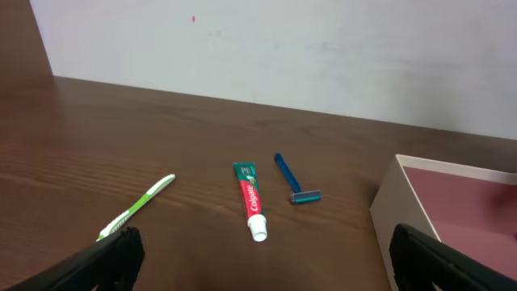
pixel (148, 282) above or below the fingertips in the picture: below
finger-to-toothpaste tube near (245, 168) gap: 29.4 centimetres
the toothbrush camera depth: 28.9 centimetres
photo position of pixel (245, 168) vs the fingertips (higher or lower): higher
